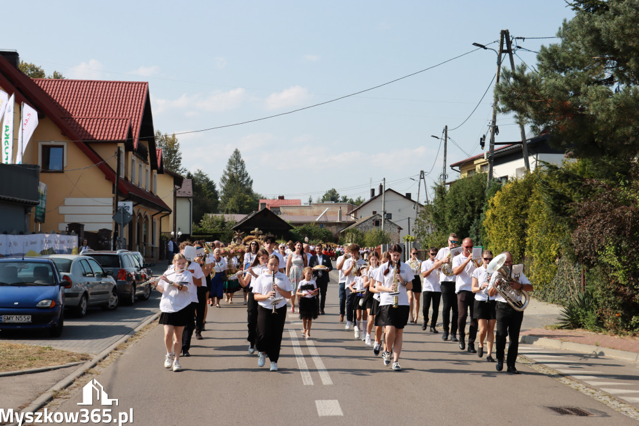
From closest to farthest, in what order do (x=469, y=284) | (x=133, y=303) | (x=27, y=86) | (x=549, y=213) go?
1. (x=469, y=284)
2. (x=549, y=213)
3. (x=133, y=303)
4. (x=27, y=86)

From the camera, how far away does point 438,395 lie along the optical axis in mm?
7878

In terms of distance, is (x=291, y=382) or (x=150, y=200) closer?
(x=291, y=382)

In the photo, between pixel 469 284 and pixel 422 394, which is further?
pixel 469 284

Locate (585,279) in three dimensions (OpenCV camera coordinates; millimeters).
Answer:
(6546, 1633, 16204)

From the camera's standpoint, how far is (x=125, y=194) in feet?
112

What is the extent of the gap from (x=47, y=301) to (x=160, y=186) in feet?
163

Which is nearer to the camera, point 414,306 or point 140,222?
point 414,306

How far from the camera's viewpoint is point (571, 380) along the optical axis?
9183mm

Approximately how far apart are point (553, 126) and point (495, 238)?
11.3 m

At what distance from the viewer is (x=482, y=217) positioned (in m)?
27.4

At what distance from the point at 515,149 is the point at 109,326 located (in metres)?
30.1

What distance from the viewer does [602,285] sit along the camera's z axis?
44.5 ft

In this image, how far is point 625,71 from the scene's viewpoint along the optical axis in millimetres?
12757

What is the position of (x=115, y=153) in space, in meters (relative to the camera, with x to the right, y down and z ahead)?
(-11.03, -3.21, 35.68)

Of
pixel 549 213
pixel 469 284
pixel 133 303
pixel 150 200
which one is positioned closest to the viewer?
pixel 469 284

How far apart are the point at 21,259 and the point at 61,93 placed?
1103 inches

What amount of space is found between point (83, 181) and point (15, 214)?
1039cm

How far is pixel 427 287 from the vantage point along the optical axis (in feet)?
45.5

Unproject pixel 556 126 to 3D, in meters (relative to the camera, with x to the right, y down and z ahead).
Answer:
(4.84, -1.76, 13.47)

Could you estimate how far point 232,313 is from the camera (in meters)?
18.0

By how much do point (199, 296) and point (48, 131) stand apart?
24595 millimetres

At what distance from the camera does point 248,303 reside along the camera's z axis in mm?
11349
